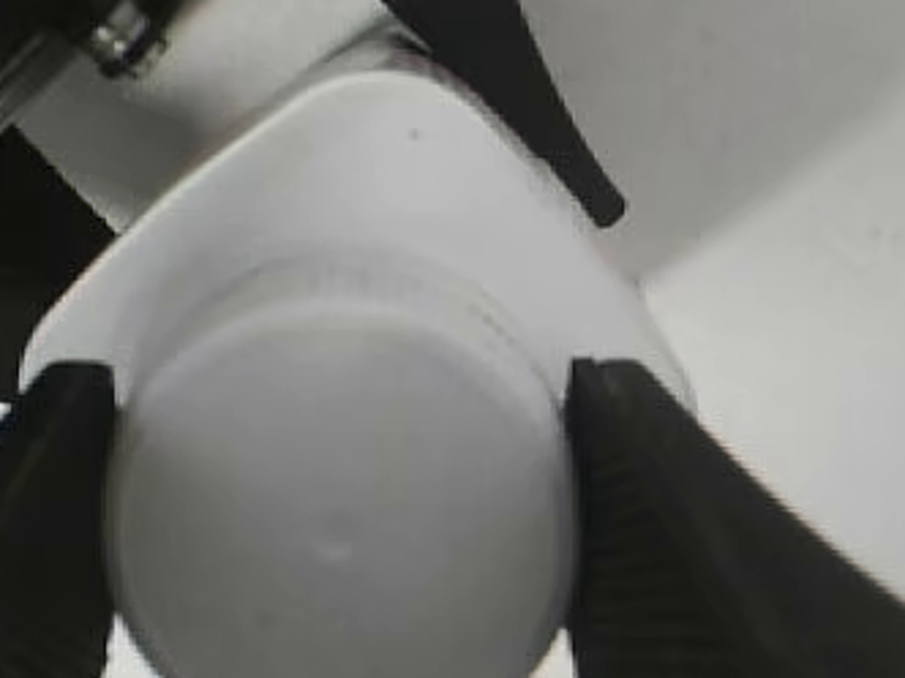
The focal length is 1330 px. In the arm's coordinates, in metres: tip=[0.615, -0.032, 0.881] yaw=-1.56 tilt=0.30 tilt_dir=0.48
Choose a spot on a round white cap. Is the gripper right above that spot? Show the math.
Round white cap: pixel (336, 524)
Where the gripper would land: (346, 466)
Offset right in the image ~ 0.002 m
Offset up in the image ~ 0.003 m
Image right, in the arm's axes = (cos(yaw), sin(yaw)) = (cos(-1.56), sin(-1.56)) = (0.011, -1.000)
Image up, in the arm's axes = (-sin(yaw), cos(yaw)) = (1.000, 0.011)
Move = offset right * image right + offset up * image up = 0.002 * (0.011, -1.000) + 0.003 * (1.000, 0.011) = (0.003, -0.002) m
Goal = tip + move = (0.615, -0.032) + (0.003, -0.002) = (0.618, -0.034) m
Length of the move = sqrt(0.003**2 + (-0.002)**2) = 0.004 m
Lined up (within 0.02 m)? 0.004 < 0.02, so yes
